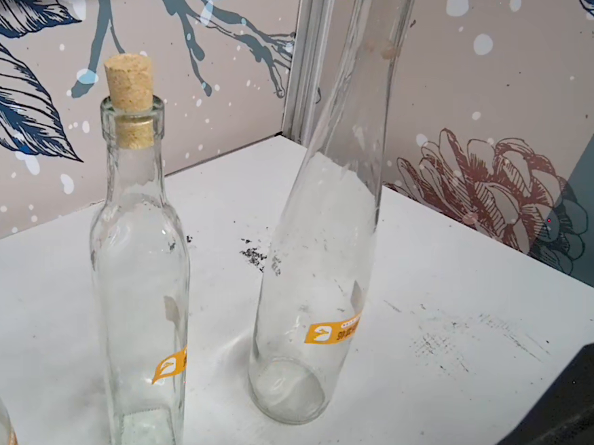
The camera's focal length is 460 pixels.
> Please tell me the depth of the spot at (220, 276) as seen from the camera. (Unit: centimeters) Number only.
52
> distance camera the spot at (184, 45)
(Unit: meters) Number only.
0.66
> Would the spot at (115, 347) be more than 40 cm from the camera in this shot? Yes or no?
no
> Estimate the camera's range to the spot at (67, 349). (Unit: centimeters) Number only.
39
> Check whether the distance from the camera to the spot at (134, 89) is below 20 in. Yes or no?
yes
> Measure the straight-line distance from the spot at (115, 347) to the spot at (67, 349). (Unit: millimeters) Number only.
194
